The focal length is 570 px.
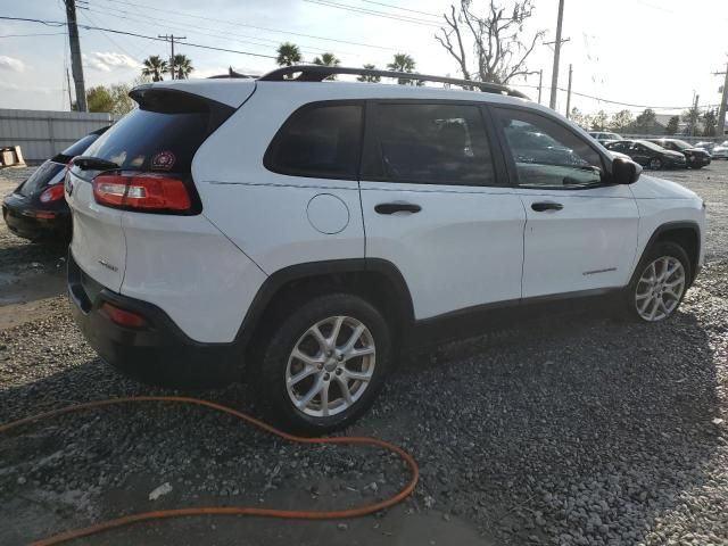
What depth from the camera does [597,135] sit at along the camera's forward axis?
34.9 metres

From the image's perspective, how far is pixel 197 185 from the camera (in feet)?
8.13

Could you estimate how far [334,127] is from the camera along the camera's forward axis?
2.92m

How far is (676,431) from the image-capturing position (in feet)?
10.4

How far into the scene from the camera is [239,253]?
2.54m

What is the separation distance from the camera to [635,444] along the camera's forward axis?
302 cm

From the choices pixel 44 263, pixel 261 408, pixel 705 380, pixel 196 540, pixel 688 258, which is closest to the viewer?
pixel 196 540

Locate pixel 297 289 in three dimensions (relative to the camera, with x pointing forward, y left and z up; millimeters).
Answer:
(2842, 330, -82)

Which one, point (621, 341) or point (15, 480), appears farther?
point (621, 341)

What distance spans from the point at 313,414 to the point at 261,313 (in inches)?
25.7

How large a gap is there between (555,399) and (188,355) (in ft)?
7.16

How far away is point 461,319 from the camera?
341 centimetres

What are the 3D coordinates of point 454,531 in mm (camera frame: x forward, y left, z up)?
(2377, -375, -1072)

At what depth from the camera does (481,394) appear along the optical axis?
3.51 m

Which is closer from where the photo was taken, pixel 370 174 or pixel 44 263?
pixel 370 174

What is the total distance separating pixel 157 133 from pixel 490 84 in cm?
211

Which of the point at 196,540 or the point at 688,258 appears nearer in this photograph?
the point at 196,540

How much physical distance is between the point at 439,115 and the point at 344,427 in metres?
1.83

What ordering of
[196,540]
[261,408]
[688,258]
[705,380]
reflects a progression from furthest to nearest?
1. [688,258]
2. [705,380]
3. [261,408]
4. [196,540]

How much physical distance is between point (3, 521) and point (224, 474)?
0.89 m

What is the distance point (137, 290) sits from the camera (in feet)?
8.29

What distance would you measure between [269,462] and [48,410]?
139 cm

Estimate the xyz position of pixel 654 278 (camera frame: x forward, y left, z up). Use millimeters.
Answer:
(4625, -2343, -41)
